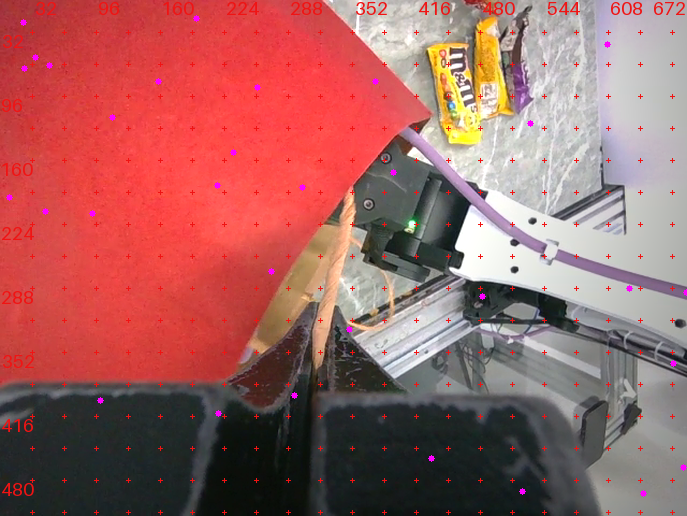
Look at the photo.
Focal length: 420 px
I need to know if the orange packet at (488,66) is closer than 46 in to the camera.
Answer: Yep
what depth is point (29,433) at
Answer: 1.3 in
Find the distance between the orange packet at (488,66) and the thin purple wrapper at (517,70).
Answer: 1.6 in
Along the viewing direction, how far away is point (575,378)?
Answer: 37.6 in
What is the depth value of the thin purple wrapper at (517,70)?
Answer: 20.4 in
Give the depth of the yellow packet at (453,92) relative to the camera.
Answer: 19.4 in
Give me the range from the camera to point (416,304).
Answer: 22.2 in
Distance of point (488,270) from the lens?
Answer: 11.1 in
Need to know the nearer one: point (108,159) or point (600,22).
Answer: Point (108,159)
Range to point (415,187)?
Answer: 9.2 in
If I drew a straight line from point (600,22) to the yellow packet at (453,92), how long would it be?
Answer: 13.8 in
